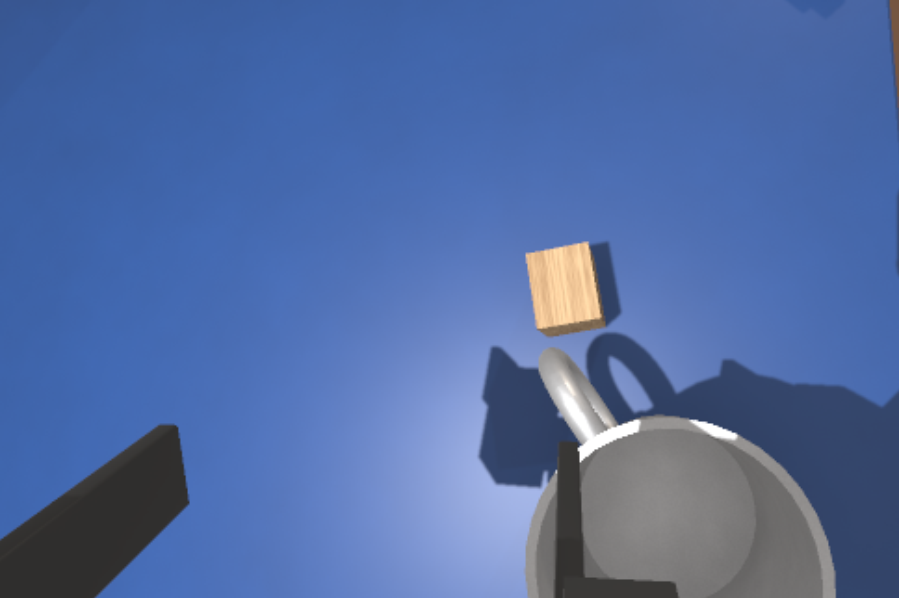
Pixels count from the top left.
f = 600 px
The TCP, moving up or down in the tool frame to center on the mug, needs to go 10.0 centimeters down.
To touch the block, the robot must shift its gripper 4.1 centimeters to the right, 0.3 centimeters up and 14.0 centimeters forward.
Compared with the jaws, the mug is off to the right.
The displacement from the fingertips to the surface at (117, 203) in the end-effector frame is 21.7 centimeters to the left, 2.9 centimeters up and 22.8 centimeters forward.
In the pointing direction, the distance still to close between the jaws and the mug is 11.0 centimeters.
